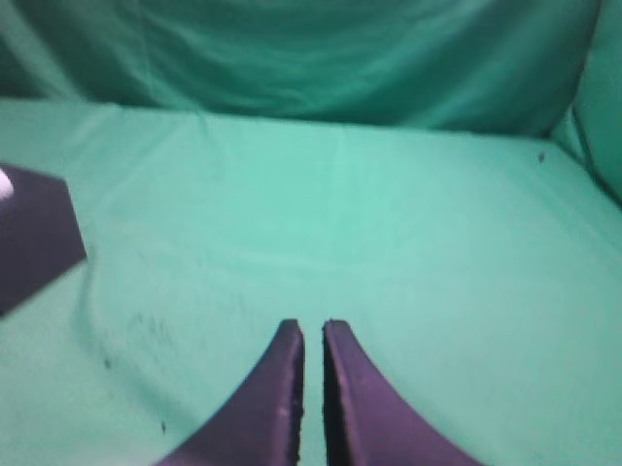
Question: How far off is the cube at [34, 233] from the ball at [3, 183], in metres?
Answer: Roughly 0.042 m

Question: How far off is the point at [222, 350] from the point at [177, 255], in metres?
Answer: Roughly 0.122 m

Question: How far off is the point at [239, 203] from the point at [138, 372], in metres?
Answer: Roughly 0.220 m

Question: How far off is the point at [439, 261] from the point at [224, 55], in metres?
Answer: Roughly 0.449 m

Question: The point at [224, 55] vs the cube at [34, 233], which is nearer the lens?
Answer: The cube at [34, 233]

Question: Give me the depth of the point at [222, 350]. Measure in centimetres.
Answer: Roughly 31.9 cm

